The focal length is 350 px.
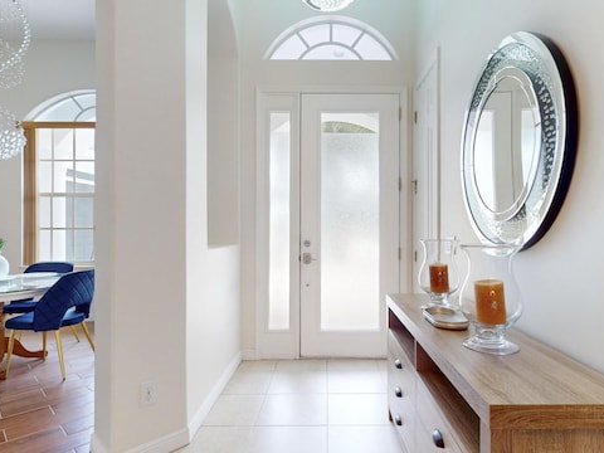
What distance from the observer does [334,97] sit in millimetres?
3221

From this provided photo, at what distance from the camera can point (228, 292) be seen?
286 centimetres

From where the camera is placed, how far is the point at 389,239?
10.4ft

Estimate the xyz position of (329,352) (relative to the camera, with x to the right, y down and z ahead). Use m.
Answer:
(0.26, 1.15, 3.23)

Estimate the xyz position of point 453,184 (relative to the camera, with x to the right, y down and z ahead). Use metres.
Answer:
(0.95, -0.26, 2.14)

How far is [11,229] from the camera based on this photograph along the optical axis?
4.62 meters

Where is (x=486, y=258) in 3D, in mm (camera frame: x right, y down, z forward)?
(673, 117, 1241)

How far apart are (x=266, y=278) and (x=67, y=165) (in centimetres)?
339

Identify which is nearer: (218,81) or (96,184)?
(96,184)

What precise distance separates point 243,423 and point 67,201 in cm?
405

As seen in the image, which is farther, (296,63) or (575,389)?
(296,63)

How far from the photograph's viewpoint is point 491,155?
60.1 inches

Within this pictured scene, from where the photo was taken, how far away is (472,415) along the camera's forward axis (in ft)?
3.69

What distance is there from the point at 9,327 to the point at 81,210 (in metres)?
2.13

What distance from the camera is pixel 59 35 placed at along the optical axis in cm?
451

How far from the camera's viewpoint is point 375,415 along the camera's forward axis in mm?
2238

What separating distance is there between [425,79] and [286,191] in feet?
4.95

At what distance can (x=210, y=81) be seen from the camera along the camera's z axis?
3186 mm

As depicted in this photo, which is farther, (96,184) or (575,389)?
(96,184)

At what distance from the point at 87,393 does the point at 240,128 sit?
240cm

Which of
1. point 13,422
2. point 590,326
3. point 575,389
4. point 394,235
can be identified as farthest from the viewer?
point 394,235

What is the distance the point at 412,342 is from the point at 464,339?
70cm

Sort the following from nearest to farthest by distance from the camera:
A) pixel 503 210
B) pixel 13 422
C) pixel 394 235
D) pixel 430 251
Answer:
1. pixel 503 210
2. pixel 430 251
3. pixel 13 422
4. pixel 394 235
